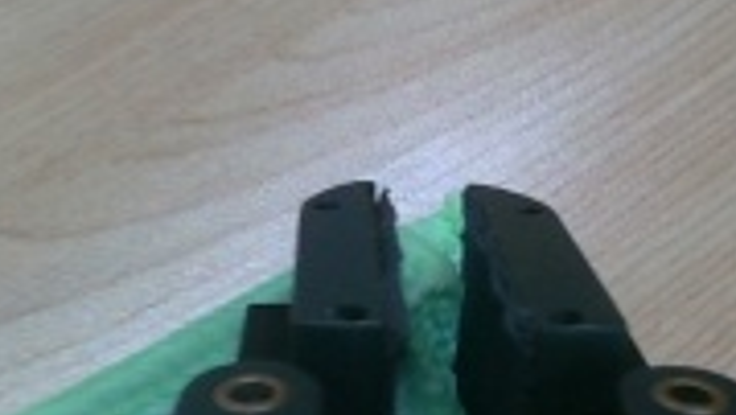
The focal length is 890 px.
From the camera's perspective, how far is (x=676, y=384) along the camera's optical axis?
7.6cm

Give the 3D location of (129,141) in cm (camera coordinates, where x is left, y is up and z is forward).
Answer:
(3.7, 1.0, 14.0)

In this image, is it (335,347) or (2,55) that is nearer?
(335,347)

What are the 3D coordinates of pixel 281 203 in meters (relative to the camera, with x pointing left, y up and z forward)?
(0.014, 0.000, 0.140)

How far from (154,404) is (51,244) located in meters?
0.034

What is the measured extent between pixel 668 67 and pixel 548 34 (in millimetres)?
23

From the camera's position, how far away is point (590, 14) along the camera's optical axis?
167 mm

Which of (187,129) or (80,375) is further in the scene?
(187,129)

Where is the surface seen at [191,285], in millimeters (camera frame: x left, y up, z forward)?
(26, -12, 132)

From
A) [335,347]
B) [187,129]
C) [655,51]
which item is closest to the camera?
[335,347]

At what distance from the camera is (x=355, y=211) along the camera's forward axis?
0.104 meters

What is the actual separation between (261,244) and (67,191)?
0.030 metres

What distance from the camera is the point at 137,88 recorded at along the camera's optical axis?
14.5 cm

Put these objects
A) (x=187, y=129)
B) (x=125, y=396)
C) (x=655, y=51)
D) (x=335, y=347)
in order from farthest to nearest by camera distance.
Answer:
(x=655, y=51) → (x=187, y=129) → (x=125, y=396) → (x=335, y=347)

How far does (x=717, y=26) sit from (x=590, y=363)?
0.370 ft

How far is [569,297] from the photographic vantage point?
0.086 meters

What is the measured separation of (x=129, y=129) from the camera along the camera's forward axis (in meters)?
0.141

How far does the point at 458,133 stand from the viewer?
151 mm

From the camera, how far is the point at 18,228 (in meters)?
0.131

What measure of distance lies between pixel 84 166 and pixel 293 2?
4.7cm

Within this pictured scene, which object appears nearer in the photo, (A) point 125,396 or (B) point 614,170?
(A) point 125,396

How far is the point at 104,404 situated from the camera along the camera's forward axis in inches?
4.38
